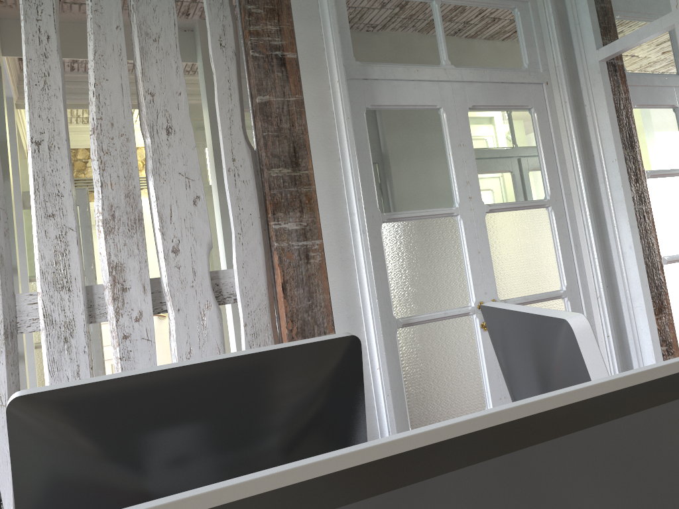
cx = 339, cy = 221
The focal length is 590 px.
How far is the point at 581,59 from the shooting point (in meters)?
2.75

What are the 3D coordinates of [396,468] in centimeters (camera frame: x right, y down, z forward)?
(3, 12, 28)

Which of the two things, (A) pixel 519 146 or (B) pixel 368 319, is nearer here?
(B) pixel 368 319

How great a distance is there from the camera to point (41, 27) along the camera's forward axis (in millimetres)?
1876

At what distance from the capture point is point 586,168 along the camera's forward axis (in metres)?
2.72

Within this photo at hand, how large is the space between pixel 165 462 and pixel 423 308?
1.65m

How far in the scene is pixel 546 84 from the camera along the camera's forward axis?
9.00ft

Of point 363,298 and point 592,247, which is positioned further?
point 592,247

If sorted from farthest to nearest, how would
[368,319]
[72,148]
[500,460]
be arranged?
[72,148] > [368,319] > [500,460]

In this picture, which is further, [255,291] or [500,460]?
[255,291]

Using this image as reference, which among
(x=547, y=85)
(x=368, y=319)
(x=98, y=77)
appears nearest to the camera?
(x=98, y=77)

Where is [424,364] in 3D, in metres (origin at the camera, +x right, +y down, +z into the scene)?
(0.33, 0.56, 2.28)

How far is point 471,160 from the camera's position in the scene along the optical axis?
2.51 metres

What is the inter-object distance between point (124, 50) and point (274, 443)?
1579mm

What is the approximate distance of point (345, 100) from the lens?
222 centimetres

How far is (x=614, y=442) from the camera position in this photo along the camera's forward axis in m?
0.33

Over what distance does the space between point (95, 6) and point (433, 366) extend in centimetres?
178

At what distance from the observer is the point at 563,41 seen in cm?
278

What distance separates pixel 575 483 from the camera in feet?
1.02

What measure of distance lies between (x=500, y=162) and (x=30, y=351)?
3049 millimetres

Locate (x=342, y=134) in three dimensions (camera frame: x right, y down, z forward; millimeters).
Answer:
(11, -329, 2206)

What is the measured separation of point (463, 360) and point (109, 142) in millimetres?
1552

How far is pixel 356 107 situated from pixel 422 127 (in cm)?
31
